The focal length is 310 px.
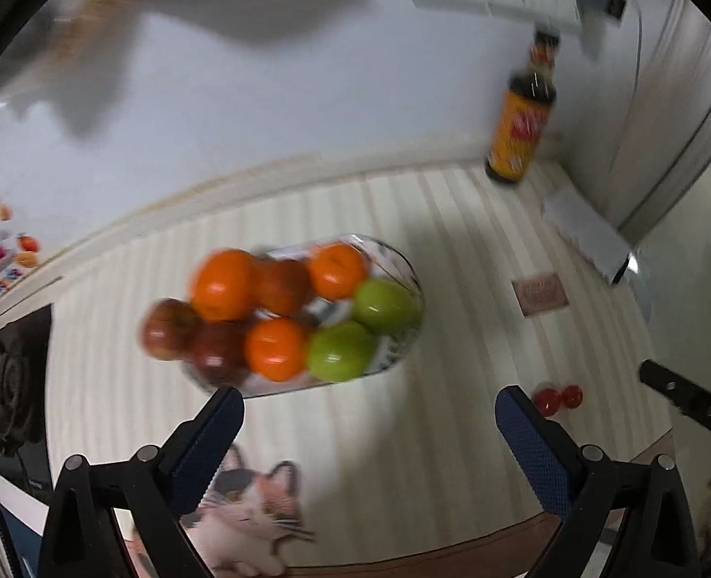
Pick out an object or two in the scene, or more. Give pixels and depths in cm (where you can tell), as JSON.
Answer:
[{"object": "orange label", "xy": [521, 123], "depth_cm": 29.6}, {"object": "clear glass dish", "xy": [406, 268]}, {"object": "small brown card", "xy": [541, 296], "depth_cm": 32.4}, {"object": "white box", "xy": [586, 231], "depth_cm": 34.1}]

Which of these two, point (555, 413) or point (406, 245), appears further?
point (406, 245)

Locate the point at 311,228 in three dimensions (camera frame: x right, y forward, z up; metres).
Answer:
(-0.057, 0.388, 0.078)

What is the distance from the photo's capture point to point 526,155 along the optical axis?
0.34m

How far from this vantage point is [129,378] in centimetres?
31.9

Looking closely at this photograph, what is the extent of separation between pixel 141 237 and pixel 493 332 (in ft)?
1.76

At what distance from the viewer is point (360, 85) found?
0.984 feet

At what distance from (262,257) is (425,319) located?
7.77 inches

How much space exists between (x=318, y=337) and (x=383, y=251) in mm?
128

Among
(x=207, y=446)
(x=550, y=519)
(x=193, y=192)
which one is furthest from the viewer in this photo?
(x=193, y=192)

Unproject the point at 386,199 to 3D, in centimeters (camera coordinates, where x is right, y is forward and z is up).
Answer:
(4.0, 39.8, 12.0)

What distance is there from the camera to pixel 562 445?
2.47 inches

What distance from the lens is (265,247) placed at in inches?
15.05

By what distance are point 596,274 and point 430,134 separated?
0.30 metres

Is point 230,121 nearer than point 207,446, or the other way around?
point 207,446

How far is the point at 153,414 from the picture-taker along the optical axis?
298 millimetres

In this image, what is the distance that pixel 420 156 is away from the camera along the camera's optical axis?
1.329 feet

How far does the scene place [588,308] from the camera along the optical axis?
12.23 inches
